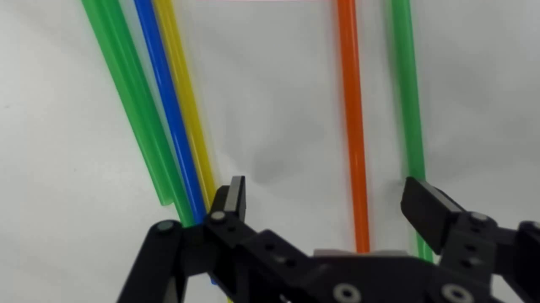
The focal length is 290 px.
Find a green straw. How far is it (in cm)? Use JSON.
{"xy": [120, 62], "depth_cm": 14.3}
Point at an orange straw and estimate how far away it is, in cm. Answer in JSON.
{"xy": [355, 160], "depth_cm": 15.6}
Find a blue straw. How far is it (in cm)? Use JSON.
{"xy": [150, 24], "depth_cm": 13.6}
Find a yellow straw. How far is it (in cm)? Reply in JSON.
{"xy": [177, 66], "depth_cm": 14.3}
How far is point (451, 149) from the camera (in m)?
0.152
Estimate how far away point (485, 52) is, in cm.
13.5
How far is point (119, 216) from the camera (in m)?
0.181
